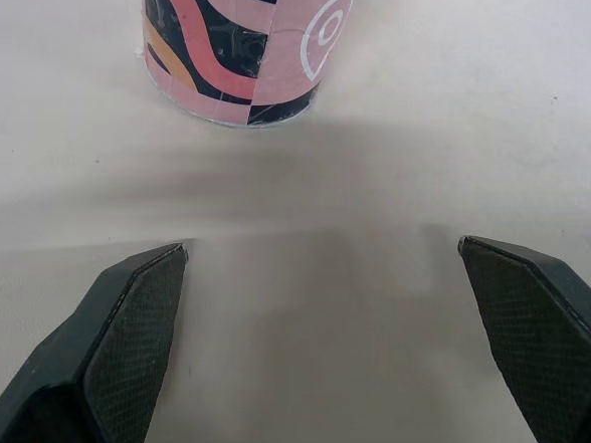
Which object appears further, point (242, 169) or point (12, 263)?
point (242, 169)

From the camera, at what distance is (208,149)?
0.122m

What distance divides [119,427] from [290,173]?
0.272 ft

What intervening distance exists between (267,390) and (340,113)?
0.097m

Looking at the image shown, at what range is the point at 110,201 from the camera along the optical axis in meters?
0.106

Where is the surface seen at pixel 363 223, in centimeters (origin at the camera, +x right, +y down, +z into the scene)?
(2.1, 0.1, 12.2)

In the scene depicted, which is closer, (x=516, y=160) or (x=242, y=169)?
(x=242, y=169)

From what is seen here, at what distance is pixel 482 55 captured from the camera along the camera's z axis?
19.4cm

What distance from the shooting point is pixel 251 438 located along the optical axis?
85 millimetres

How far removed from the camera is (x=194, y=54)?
0.365 feet

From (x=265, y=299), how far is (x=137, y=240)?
37 mm

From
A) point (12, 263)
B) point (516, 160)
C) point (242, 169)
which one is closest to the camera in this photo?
point (12, 263)

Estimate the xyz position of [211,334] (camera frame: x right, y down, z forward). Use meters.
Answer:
(-0.020, 0.027, 0.095)

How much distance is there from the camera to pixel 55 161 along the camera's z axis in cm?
10.8

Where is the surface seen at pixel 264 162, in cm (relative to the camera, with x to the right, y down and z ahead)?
(-1.0, -1.9, 12.5)

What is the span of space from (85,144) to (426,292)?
0.349 ft

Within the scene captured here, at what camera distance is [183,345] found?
0.304 feet

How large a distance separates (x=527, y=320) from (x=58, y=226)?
109 mm

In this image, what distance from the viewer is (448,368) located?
0.099m

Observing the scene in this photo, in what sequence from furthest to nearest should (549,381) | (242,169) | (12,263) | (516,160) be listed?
(516,160)
(242,169)
(12,263)
(549,381)

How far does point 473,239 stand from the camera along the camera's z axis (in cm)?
9.7

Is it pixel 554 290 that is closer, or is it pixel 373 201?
pixel 554 290

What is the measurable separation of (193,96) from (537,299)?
107 millimetres
